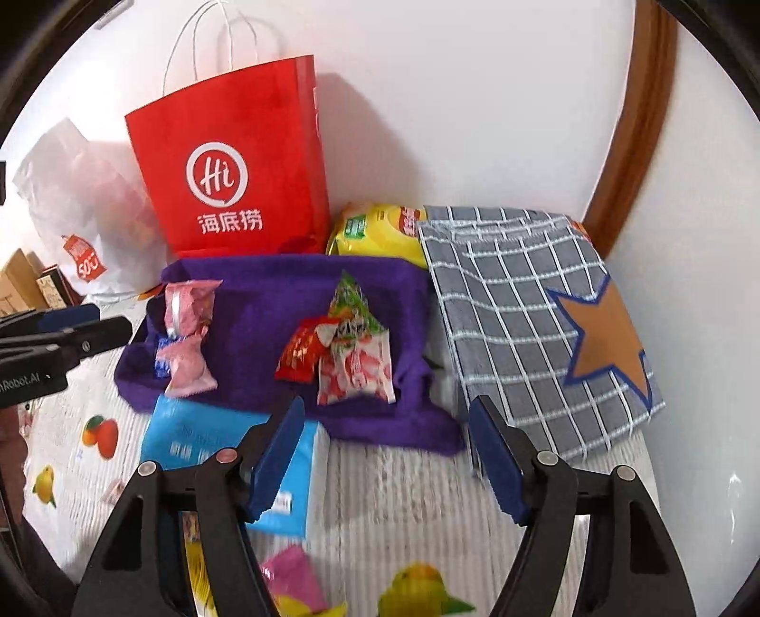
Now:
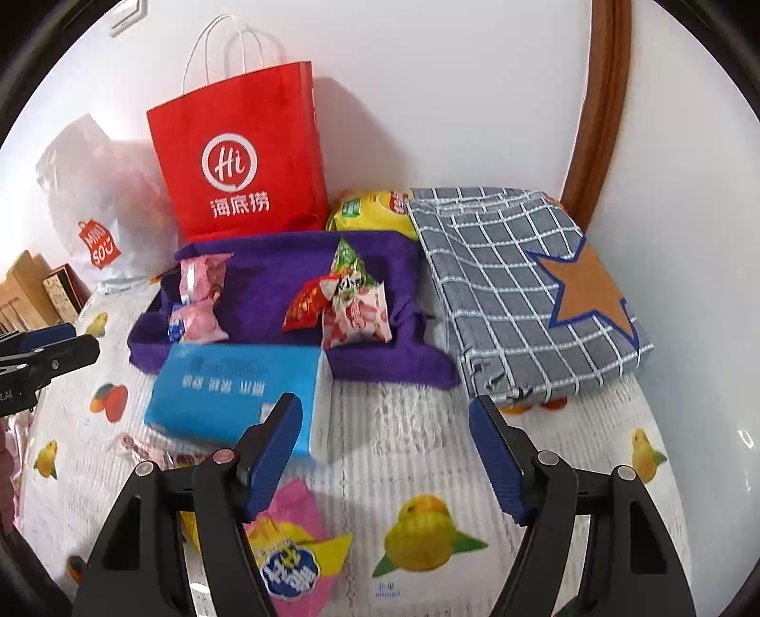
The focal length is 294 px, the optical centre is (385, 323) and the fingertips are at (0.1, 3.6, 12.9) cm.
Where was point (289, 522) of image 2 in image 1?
[287, 594]
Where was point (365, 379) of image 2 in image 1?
[364, 442]
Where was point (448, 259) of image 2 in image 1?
[463, 307]
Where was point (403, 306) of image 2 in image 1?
[409, 368]
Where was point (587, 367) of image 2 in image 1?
[597, 430]
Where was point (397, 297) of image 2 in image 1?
[402, 352]
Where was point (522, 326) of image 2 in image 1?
[537, 387]
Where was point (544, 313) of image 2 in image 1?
[560, 367]
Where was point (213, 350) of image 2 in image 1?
[201, 413]
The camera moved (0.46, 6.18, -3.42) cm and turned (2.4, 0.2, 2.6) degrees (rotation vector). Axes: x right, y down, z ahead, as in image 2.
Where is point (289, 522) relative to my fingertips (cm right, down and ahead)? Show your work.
In image 1: (287, 594)
Lens distortion: too large to triangulate
Estimated depth ≈ 14.8 cm
Right of the camera ≈ -6.1 cm
Down from the camera ≈ 12.7 cm
Offset = (right, down, depth) - fingertips = (-6.1, 12.7, 14.8) - (0.1, 3.6, 12.9) = (-6.2, 9.1, 1.9) cm
Would the fingertips close on that exact spot? no
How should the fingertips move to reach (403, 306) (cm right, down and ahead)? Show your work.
In image 1: (409, 368)
Lens distortion: small
Corrected for the turn = (409, 368) rotated by (-2.4, -0.2, -2.6) degrees = (410, 380)
Shift in y = 380 - 306 = 74 px
Pixels from centre = 380 - 323 = 57 px
Depth = (focal length × move down - pixels from centre × move ahead) / shift = (294 × 6.18 - 57 × (-3.42)) / 74 = (1816.92 - (-194.94)) / 74 = 2011.86 / 74 = 27.2 cm
Right of the camera = (x - centre x) × depth / focal length = (403 - 385) × 27.2 / 294 = 1.7 cm
Down from the camera = (y - centre y) × depth / focal length = (306 - 323) × 27.2 / 294 = -1.6 cm
Offset = (right, down, depth) - fingertips = (1.7, -1.6, 27.2) - (0.1, 3.6, 12.9) = (1.6, -5.2, 14.3) cm
Would the fingertips close on that exact spot? no
